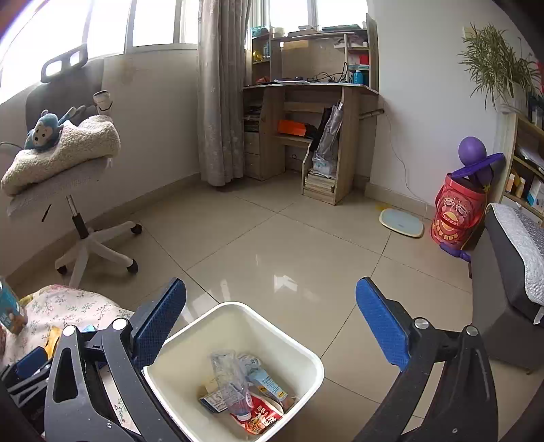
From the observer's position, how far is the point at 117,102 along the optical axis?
2.786 ft

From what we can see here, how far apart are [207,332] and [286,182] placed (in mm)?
1328

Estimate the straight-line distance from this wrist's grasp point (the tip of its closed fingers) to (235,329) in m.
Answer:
0.296

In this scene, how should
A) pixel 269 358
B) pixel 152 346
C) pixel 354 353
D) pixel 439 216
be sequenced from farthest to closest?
pixel 439 216, pixel 354 353, pixel 269 358, pixel 152 346

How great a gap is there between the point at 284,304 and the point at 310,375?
394 millimetres

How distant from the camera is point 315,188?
1.275 metres

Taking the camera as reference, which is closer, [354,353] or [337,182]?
[354,353]

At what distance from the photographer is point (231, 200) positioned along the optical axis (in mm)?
1293

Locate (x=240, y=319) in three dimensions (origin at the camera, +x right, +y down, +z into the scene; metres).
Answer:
(-0.059, 0.178, 0.354)

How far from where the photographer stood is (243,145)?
4.711ft

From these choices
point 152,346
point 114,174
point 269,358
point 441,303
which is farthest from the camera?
point 114,174

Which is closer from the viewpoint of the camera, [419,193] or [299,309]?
[299,309]

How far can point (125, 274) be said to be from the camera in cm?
73.4

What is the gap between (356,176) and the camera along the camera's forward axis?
1.378 metres

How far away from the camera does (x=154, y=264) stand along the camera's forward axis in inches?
31.64

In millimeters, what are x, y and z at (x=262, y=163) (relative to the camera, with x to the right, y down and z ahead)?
(-72, -429, 1499)

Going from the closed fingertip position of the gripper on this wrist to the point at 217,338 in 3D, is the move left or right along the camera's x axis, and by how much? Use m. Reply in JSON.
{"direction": "left", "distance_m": 0.105}

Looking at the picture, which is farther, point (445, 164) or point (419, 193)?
point (419, 193)

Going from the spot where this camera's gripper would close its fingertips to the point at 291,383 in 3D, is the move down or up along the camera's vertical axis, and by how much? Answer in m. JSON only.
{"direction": "down", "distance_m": 0.314}

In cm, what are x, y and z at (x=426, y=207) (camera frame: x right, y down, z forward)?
(96.9, -9.0, 105.6)

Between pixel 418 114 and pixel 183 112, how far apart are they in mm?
1516

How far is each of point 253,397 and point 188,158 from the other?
148.5 centimetres

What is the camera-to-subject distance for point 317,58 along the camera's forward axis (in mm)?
1173

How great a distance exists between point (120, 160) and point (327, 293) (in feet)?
4.437

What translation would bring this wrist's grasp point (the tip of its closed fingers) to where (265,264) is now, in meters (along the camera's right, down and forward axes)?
(-0.030, 0.131, 0.699)

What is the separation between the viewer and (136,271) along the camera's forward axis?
754mm

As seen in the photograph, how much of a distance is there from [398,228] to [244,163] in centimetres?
115.8
